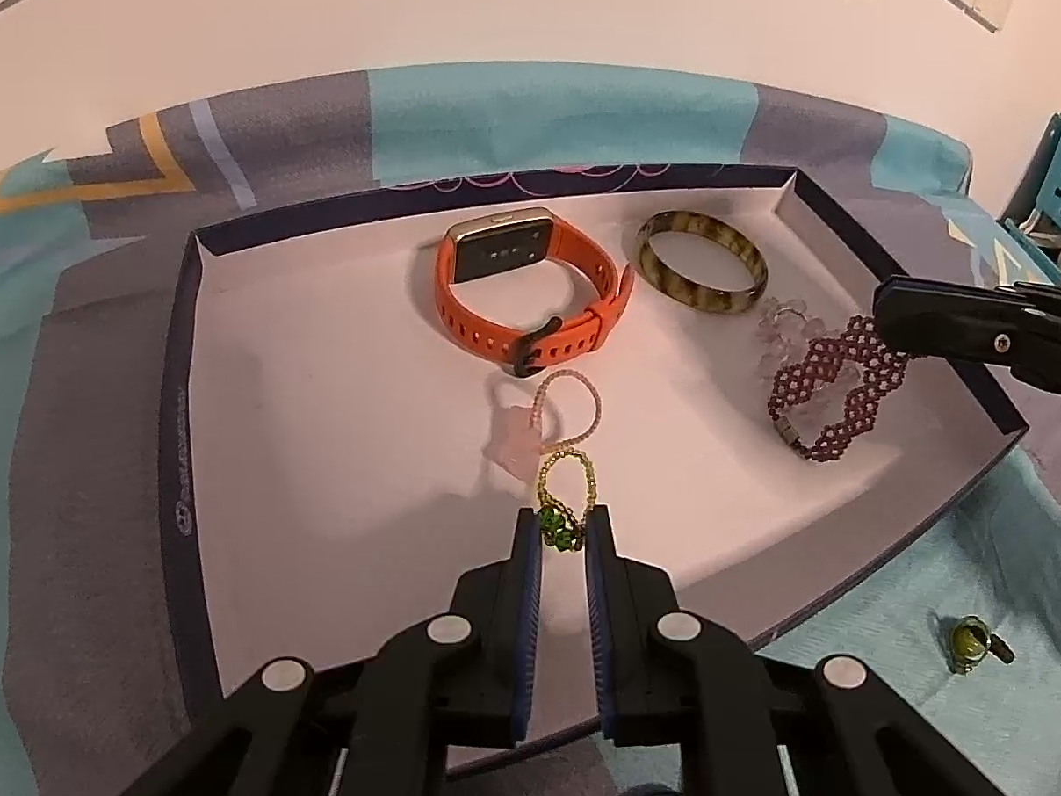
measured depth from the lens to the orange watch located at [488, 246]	19 centimetres
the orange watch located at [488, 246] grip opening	7 centimetres
